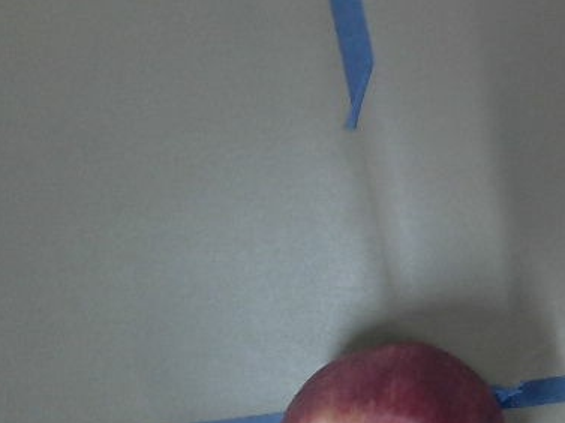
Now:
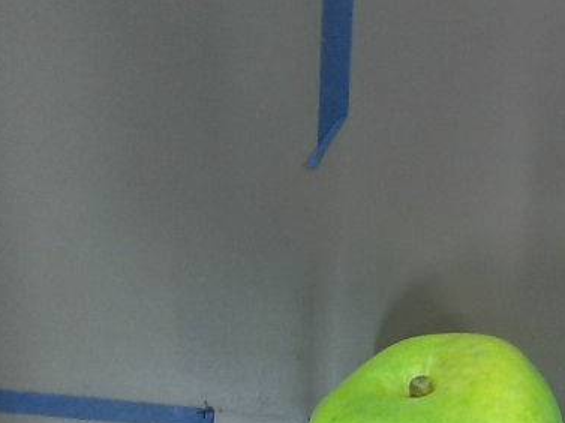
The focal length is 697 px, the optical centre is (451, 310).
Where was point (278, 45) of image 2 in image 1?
[285, 10]
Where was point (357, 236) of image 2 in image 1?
[416, 189]
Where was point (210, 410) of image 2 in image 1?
hidden
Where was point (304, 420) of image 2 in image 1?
hidden
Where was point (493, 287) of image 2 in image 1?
out of view
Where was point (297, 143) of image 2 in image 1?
[331, 107]
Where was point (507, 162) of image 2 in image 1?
[556, 63]
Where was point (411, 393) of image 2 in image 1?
moved
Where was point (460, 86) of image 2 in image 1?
out of view
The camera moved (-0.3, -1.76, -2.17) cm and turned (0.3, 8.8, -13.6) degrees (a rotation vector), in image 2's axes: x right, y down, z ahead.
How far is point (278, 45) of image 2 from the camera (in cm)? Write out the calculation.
Same point in image 1: (285, 10)
Lens distortion: small
With the camera's turn undone = (285, 10) rotated by (-0.3, -8.8, 13.6) degrees = (248, -43)
Parallax in y = -43 - 45 = -88 px
Pixels from centre = -43 - 310 = -353 px
Depth = (focal length * move down - pixels from centre * move ahead) / parallax = (697 * (-1.76) - (-353) * (-2.17)) / (-88) = (-1226.72 - 766.01) / (-88) = -1992.73 / (-88) = 22.6 cm
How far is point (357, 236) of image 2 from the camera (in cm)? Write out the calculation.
Same point in image 1: (416, 189)
Lens distortion: small
With the camera's turn undone = (416, 189) rotated by (-0.3, -8.8, 13.6) degrees = (338, 173)
Parallax in y = 173 - 236 = -63 px
Pixels from centre = 173 - 310 = -137 px
Depth = (focal length * move down - pixels from centre * move ahead) / parallax = (697 * (-1.76) - (-137) * (-2.17)) / (-63) = (-1226.72 - 297.29) / (-63) = -1524.01 / (-63) = 24.2 cm
